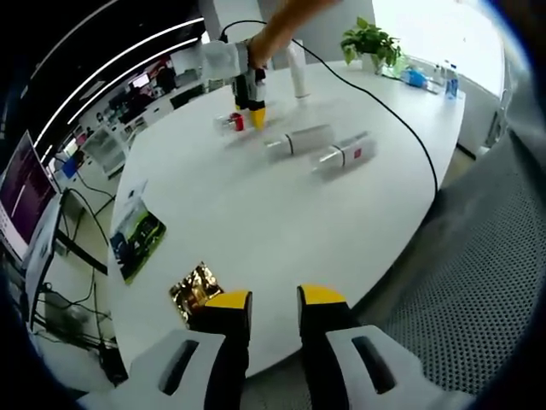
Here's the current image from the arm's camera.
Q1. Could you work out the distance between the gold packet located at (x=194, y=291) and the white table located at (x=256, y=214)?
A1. approx. 12 cm

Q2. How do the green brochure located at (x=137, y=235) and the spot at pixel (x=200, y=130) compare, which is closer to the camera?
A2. the green brochure located at (x=137, y=235)

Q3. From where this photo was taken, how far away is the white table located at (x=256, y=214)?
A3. approx. 22 cm

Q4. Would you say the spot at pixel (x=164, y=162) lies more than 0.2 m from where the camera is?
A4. yes

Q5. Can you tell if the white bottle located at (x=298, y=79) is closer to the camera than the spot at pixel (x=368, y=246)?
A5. no

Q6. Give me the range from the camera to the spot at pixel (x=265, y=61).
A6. approx. 24 cm

